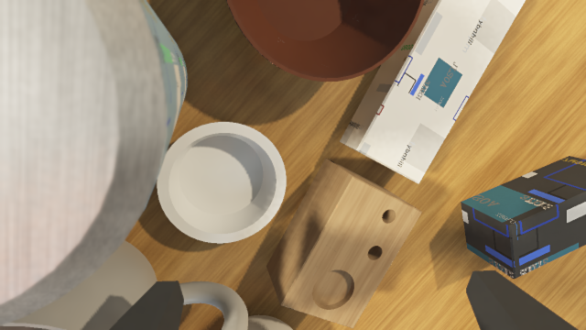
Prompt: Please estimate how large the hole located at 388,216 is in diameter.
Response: about 0.3 inches

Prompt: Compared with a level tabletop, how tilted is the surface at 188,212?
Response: about 74°

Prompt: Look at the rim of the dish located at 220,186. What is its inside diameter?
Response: about 1.9 inches

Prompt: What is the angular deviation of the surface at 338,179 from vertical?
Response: about 0°

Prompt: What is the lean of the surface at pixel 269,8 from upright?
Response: about 90°

